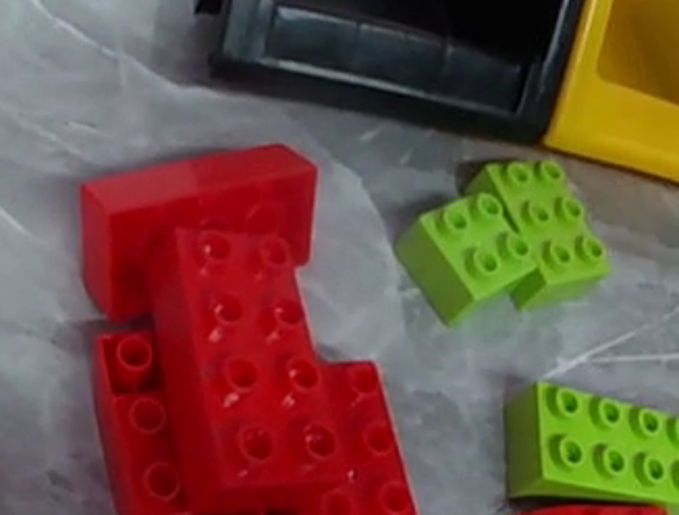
What distance separates the surface at (297, 484) from the camera? Roughly is fine.
185 mm
Is it the case that the surface at (462, 77) is closer to the camera than the surface at (235, 397)?
No
Camera-to-surface at (428, 177) range? Roughly is fine.
308 mm
What is the depth value of the surface at (283, 468)? Roughly is fine.
184 mm
